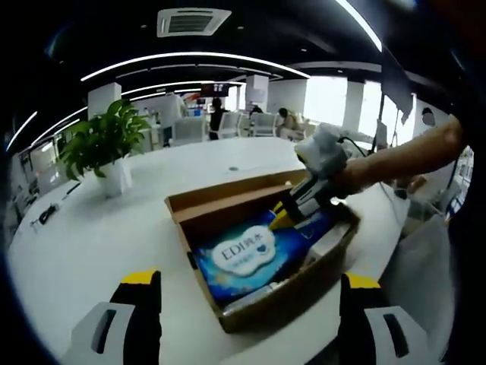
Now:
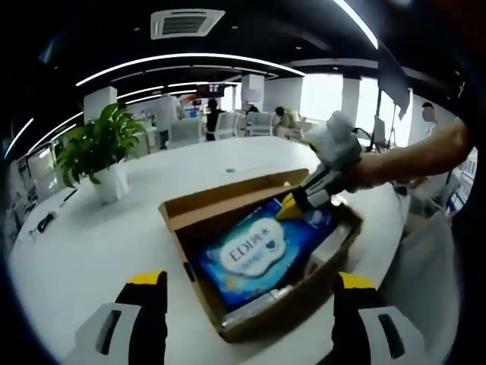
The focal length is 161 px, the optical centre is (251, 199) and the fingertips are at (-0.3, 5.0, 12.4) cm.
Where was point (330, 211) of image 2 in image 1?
[328, 212]
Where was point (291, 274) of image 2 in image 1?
[281, 275]
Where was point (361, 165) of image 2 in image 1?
[348, 170]
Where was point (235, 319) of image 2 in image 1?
[236, 307]
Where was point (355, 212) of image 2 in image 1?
[354, 211]
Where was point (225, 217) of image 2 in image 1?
[228, 212]
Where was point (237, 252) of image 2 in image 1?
[229, 251]
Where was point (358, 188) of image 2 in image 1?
[347, 194]
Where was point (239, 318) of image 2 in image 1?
[239, 305]
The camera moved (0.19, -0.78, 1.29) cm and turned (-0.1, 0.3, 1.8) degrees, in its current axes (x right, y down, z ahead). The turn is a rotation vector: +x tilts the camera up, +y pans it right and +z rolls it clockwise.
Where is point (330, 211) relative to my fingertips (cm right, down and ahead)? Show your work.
Same point in image 1: (328, 212)
Lens distortion: small
Corrected for the turn = (328, 212) rotated by (0.1, -0.3, -1.8) degrees = (327, 209)
Parallax in x = 327 - 330 = -3 px, too small to triangulate
Depth ≈ 28.7 cm
Right of the camera ≈ 15.5 cm
Down from the camera ≈ 2.3 cm
Offset = (right, down, depth) - fingertips = (15.5, 2.3, 28.7) - (-0.3, 5.0, 12.4) = (15.8, -2.7, 16.3) cm
Would closing now pinch that exact spot? no
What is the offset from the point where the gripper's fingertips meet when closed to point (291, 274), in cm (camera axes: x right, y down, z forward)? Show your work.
Same point in image 1: (281, 275)
Lens distortion: small
Corrected for the turn = (281, 275) rotated by (0.1, -0.3, -1.8) degrees = (282, 274)
Parallax in x = 282 - 291 = -9 px, too small to triangulate
Depth ≈ 22.7 cm
Right of the camera ≈ 6.3 cm
Down from the camera ≈ 11.6 cm
Offset = (right, down, depth) - fingertips = (6.3, 11.6, 22.7) - (-0.3, 5.0, 12.4) = (6.6, 6.6, 10.3) cm
Would closing now pinch that exact spot? no
